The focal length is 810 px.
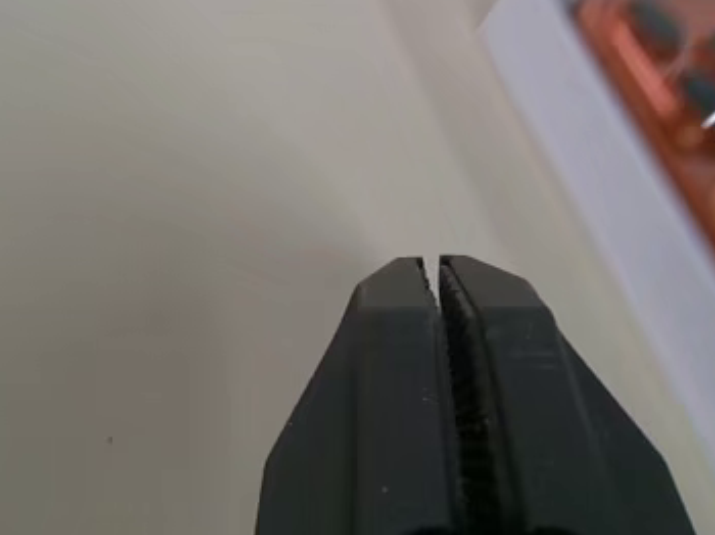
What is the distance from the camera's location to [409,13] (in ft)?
0.56

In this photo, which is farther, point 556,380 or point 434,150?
point 434,150

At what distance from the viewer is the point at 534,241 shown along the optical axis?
15.3cm

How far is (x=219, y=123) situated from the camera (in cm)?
13.2

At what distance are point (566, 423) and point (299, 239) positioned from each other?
69mm

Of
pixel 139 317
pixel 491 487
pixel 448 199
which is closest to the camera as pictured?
pixel 491 487

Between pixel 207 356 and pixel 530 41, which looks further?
pixel 530 41

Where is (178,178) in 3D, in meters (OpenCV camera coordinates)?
(-0.028, -0.014, 0.124)

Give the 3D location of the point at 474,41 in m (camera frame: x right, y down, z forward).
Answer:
(0.026, -0.050, 0.176)

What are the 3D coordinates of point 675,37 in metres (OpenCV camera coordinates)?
(0.066, -0.048, 0.165)

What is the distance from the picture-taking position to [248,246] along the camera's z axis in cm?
12.3

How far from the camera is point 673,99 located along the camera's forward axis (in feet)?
0.51

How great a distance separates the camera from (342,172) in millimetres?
140

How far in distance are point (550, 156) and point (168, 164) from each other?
0.08 meters

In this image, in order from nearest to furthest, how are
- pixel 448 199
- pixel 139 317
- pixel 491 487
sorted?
pixel 491 487, pixel 139 317, pixel 448 199

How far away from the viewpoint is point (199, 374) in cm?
10.9

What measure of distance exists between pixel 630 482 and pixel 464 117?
10.9 centimetres

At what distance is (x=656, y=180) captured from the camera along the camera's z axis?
151 millimetres

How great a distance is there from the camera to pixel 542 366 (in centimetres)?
7.0

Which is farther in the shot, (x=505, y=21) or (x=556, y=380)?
(x=505, y=21)

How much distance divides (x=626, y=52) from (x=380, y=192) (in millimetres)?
62

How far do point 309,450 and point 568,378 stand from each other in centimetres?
2.3
